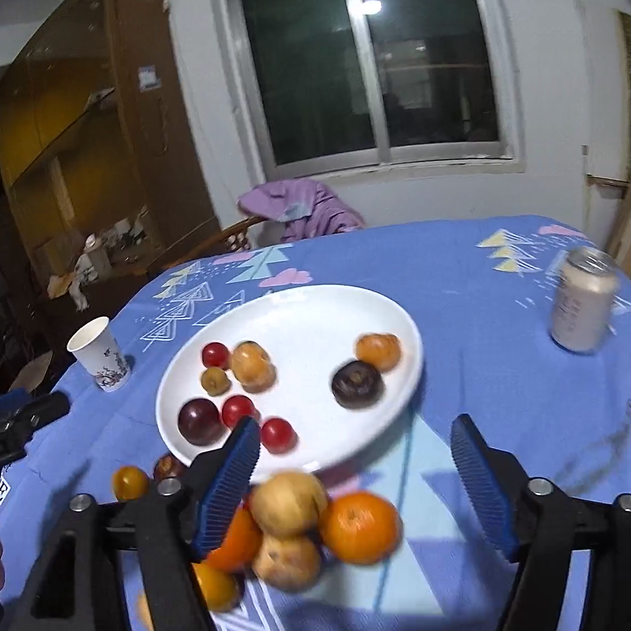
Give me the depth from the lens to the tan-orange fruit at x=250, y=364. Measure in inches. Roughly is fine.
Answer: 12 inches
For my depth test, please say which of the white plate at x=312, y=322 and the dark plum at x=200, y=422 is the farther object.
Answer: The white plate
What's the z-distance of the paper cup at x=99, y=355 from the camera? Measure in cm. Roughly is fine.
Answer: 33 centimeters
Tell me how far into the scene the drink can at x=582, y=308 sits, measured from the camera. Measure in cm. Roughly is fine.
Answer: 25 centimeters
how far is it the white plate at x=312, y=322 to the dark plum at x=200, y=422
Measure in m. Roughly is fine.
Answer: 0.18 meters
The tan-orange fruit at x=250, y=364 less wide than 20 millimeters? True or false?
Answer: False
